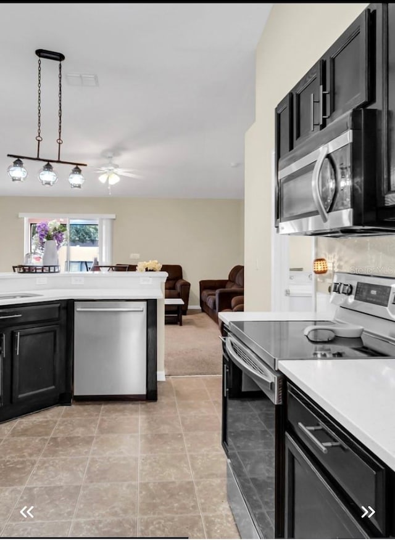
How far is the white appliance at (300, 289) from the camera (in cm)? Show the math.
Endpoints: (300, 268), (300, 311)
Physical size ≈ 28.6 cm
Apparent size = 311 − 268 = 43 px
Focal length ≈ 420 px
Depth = focal length × physical size ÷ apparent size = 420 × 28.6 ÷ 43 = 279.3 cm
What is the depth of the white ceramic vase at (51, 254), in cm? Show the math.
Endpoints: (50, 239), (50, 266)
Physical size ≈ 25.0 cm
Apparent size = 266 − 239 = 27 px
Depth = focal length × physical size ÷ apparent size = 420 × 25.0 ÷ 27 = 388.9 cm
